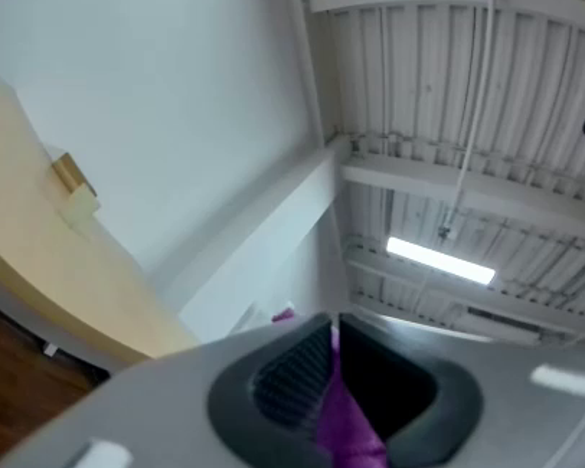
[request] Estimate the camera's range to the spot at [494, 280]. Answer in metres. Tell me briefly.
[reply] The spot at [494, 280] sits about 2.22 m away.
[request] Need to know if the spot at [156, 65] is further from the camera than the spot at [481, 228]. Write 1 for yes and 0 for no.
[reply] 0
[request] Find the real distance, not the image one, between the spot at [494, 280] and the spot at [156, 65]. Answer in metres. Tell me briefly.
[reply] Just about 4.04 m.
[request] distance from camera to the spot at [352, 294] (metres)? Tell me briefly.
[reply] I'd estimate 4.70 m.
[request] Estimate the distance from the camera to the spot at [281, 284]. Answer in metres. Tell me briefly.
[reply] Maybe 2.46 m.
